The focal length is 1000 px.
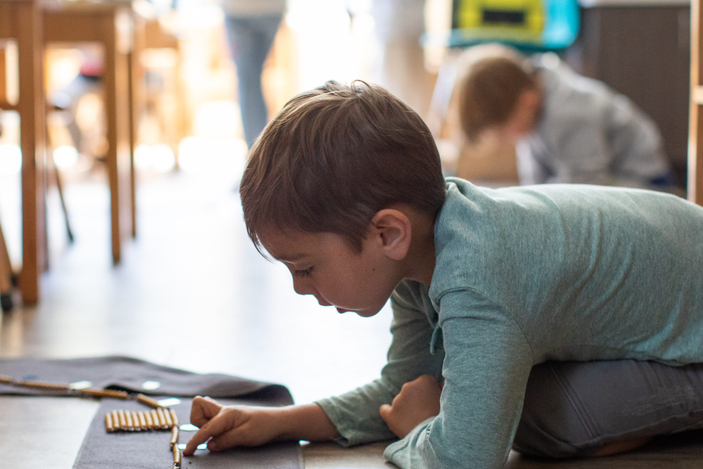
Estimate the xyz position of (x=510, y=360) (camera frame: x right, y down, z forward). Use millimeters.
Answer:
(167, 132, 1039)

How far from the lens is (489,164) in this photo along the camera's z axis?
459 centimetres

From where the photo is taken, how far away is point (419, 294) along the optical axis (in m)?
1.25

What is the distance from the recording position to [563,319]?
1.13 metres

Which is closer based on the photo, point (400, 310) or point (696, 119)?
point (400, 310)

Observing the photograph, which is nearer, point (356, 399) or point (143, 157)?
point (356, 399)

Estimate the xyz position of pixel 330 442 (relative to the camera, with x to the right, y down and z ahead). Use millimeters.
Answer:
(-27, 271, 1295)

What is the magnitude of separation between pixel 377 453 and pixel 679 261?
17.3 inches

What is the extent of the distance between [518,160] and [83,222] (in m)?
1.87

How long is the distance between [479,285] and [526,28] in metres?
3.12

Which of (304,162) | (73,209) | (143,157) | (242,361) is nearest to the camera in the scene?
(304,162)

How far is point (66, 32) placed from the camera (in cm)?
285

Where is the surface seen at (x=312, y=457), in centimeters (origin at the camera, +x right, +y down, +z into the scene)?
(-5, 28, 124)

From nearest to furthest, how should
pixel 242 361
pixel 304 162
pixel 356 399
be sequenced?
pixel 304 162
pixel 356 399
pixel 242 361

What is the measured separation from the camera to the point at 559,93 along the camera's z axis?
123 inches

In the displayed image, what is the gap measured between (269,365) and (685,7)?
2767 millimetres

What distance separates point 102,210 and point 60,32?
1004 mm

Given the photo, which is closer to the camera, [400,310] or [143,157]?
[400,310]

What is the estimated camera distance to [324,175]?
106 cm

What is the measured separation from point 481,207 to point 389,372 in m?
0.33

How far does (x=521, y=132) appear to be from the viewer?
125 inches

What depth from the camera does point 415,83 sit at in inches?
170

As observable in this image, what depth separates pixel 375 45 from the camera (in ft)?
14.1
